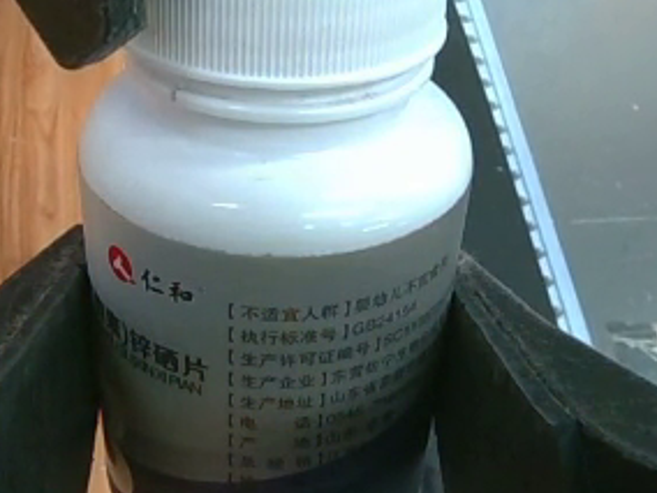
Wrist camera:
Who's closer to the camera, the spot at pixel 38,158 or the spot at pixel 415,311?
the spot at pixel 415,311
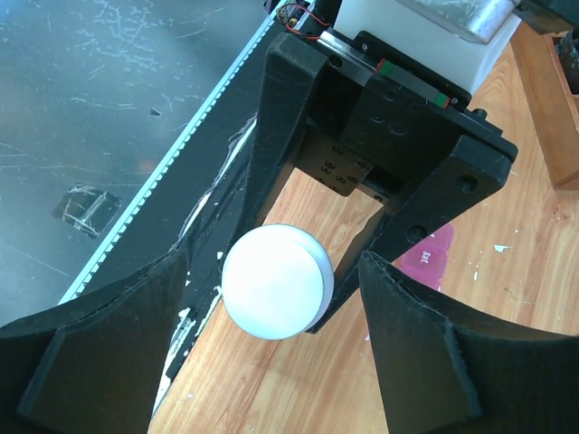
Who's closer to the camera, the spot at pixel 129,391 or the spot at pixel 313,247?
the spot at pixel 129,391
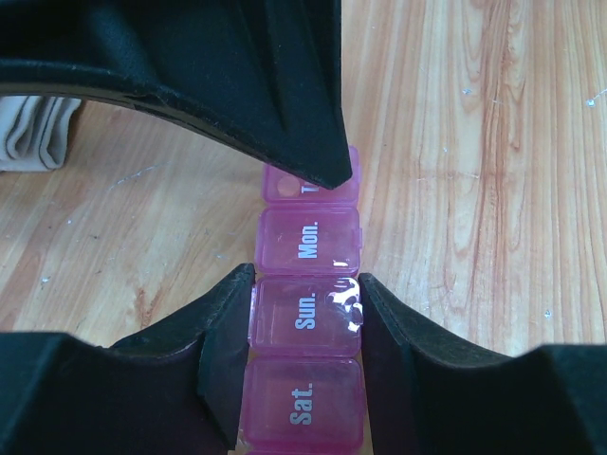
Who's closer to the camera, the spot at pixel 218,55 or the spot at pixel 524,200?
the spot at pixel 218,55
